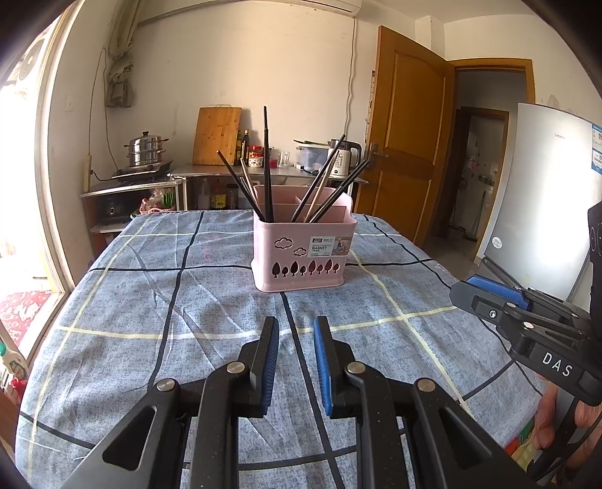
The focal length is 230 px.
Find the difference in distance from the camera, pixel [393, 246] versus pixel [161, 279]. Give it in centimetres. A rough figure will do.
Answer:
21 cm.
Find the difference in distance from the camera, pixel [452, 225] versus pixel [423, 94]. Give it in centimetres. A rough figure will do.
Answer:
179 cm.
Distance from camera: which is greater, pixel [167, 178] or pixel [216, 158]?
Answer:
Pixel [216, 158].
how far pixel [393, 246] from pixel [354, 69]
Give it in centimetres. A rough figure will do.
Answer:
171 cm.
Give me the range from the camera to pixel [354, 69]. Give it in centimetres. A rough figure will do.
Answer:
132 cm.
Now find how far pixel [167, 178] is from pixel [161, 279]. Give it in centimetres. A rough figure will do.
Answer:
106 cm.
